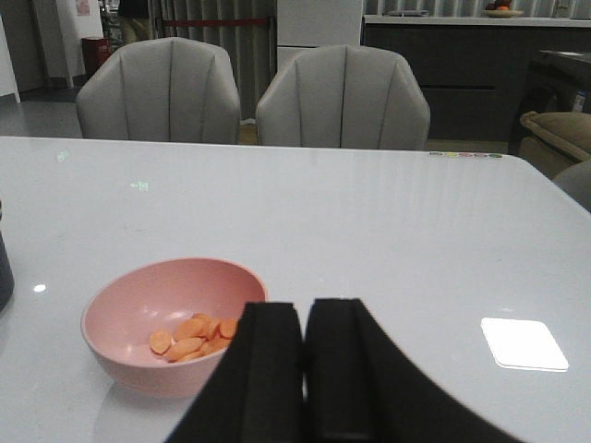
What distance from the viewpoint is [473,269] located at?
1.645 ft

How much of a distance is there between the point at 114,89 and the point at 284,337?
141.5 cm

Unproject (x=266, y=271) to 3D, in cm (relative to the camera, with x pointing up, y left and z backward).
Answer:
(-6.6, 2.8, -49.0)

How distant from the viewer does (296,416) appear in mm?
77

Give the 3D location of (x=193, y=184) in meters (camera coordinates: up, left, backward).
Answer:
(0.042, 0.158, -0.725)

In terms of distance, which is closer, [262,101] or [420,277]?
[420,277]

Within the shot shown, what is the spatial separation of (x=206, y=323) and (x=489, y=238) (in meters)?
0.369

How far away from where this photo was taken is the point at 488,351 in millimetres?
382

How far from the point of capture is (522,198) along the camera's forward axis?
68.1cm

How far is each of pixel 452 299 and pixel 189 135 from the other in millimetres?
1111

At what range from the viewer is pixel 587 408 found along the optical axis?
32.9 centimetres

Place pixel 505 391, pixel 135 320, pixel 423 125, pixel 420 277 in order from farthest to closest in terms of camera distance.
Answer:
1. pixel 423 125
2. pixel 420 277
3. pixel 135 320
4. pixel 505 391

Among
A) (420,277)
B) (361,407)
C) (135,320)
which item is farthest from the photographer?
(420,277)

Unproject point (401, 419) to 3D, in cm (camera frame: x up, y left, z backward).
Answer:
(-3.2, -1.6, -6.9)

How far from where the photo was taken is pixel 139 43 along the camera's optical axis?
1393mm

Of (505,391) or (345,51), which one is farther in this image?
(345,51)

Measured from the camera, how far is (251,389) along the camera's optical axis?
8.0 cm

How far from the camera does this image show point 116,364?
0.287m

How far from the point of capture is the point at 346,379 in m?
0.087

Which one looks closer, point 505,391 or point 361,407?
point 361,407

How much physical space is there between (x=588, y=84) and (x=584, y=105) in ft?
0.248

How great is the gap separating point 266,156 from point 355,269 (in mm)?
414

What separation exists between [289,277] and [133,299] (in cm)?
16.4
